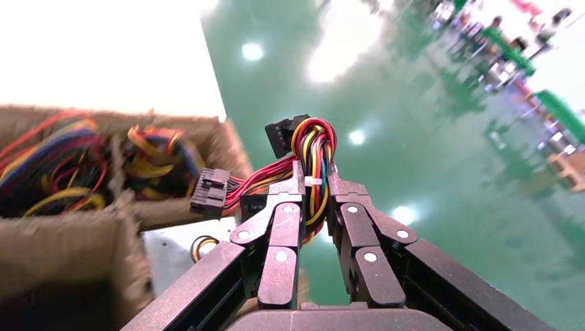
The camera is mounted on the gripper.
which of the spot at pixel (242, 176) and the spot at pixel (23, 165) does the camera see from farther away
My answer is the spot at pixel (242, 176).
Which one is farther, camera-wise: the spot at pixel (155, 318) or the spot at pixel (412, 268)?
The spot at pixel (412, 268) is further away.
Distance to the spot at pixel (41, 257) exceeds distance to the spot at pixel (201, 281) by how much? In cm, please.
14.1cm, approximately.
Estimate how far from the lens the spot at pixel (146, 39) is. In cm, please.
Estimated at 67.6cm.
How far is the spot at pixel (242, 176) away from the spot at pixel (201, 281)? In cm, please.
Just about 20.3cm.
